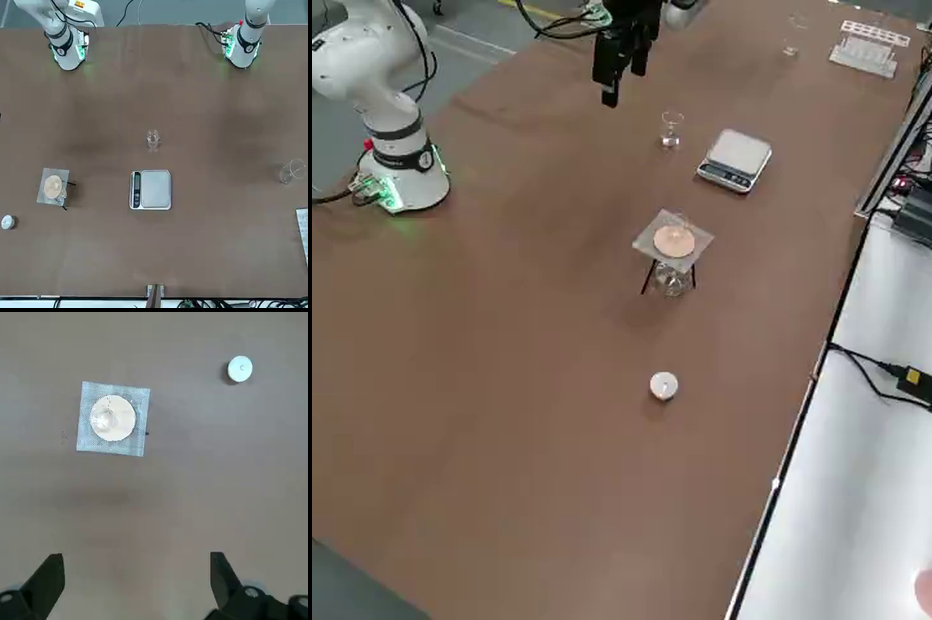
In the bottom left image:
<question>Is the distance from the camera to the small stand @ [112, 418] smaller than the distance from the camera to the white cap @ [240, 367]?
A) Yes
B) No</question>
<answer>A) Yes</answer>
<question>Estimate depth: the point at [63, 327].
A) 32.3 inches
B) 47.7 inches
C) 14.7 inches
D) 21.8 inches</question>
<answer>D) 21.8 inches</answer>
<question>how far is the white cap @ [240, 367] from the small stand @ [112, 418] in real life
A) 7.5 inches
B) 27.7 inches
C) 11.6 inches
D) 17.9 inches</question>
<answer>C) 11.6 inches</answer>
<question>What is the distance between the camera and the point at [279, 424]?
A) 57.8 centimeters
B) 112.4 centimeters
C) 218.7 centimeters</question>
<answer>A) 57.8 centimeters</answer>
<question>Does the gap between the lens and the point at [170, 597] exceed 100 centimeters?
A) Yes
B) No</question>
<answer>B) No</answer>
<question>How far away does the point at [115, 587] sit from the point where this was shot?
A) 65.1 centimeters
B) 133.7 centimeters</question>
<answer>A) 65.1 centimeters</answer>
